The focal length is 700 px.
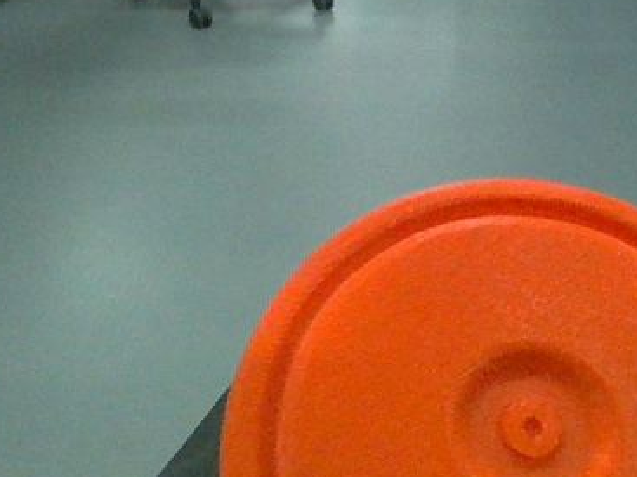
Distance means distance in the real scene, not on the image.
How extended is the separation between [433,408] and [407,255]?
0.015 m

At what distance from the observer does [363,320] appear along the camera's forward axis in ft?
0.225

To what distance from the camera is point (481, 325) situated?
2.64 inches

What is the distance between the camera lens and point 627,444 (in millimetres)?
66

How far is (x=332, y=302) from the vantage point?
2.70 inches

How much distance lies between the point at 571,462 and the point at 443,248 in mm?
24

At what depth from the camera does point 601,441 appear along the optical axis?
0.066 meters

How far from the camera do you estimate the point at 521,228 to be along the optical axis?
66 mm

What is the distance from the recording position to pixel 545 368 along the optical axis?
0.220 feet

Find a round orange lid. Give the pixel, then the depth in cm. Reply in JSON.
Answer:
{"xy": [535, 396], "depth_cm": 6.7}

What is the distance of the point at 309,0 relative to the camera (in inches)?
85.58

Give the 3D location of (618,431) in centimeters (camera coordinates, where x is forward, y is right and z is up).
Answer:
(6.6, 2.9, -1.9)

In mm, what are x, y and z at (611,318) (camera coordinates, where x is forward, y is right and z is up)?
(65, 28, -8)

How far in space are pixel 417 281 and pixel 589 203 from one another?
0.061ft

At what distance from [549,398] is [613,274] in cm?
1.4
